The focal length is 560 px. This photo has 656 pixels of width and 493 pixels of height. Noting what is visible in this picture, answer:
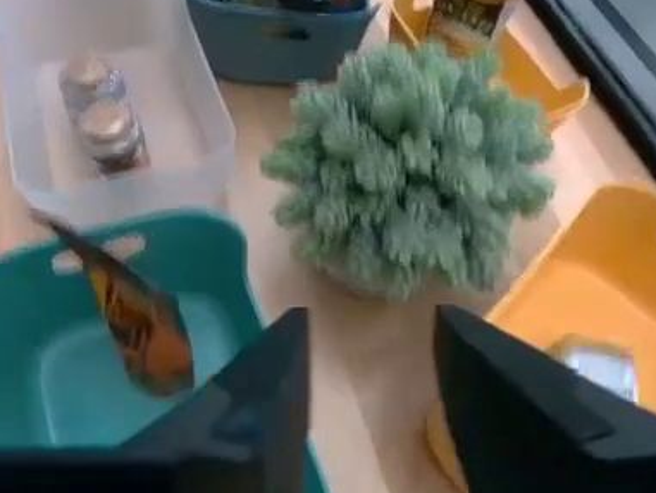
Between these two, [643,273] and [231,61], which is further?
[231,61]

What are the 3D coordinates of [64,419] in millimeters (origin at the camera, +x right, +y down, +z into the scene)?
(-143, 94, 298)

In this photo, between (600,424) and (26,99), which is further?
(26,99)

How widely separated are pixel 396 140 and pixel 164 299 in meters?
0.134

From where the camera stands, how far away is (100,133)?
1.080ft

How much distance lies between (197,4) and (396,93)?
0.188 meters

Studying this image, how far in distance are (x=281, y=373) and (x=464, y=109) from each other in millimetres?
226

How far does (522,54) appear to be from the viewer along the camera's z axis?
1.493 feet

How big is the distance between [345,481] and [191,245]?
155mm

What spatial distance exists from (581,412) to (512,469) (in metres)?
0.014

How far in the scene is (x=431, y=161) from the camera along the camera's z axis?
0.884 feet

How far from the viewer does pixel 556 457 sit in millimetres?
62

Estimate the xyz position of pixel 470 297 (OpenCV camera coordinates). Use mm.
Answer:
(95, 34, 375)

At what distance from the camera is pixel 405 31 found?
42.8cm

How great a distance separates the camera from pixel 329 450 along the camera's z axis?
0.317 m

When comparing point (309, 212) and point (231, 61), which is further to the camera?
point (231, 61)

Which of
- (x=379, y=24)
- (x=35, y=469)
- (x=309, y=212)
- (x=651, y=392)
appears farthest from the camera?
(x=379, y=24)

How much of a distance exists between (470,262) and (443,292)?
8.4 cm

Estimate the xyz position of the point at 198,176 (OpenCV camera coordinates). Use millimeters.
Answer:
(-78, -42, 335)

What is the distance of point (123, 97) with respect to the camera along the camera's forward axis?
37.1 centimetres

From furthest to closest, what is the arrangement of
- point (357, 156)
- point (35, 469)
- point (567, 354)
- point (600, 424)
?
point (567, 354) → point (357, 156) → point (600, 424) → point (35, 469)

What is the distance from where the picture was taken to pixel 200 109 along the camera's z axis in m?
0.400

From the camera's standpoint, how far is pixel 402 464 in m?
0.319
